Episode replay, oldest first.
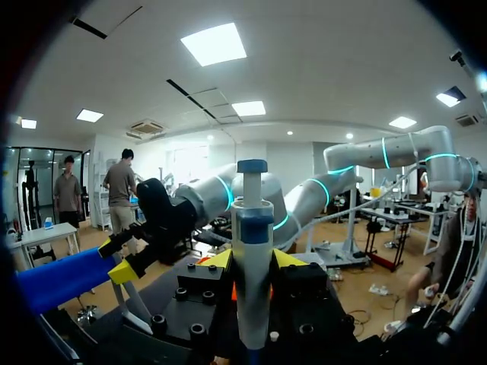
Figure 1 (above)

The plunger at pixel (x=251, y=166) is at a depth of 0.1 m.
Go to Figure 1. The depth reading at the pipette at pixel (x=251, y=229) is 0.1 m.
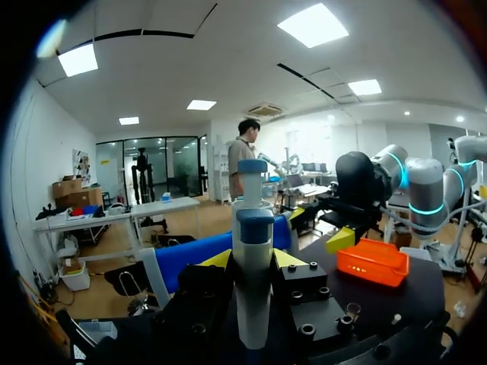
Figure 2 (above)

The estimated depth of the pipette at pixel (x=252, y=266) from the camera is 0.1 m.
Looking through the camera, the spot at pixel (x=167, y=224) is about 3.1 m away.
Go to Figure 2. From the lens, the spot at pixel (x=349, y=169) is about 0.2 m away.
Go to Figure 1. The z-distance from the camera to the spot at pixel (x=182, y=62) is 1.4 m.
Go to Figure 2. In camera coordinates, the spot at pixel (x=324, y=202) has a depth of 0.3 m.
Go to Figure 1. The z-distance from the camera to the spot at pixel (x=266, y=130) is 4.1 m.
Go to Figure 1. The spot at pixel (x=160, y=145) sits 4.9 m from the camera.
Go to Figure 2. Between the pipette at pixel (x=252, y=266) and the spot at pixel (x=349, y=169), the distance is 0.2 m.
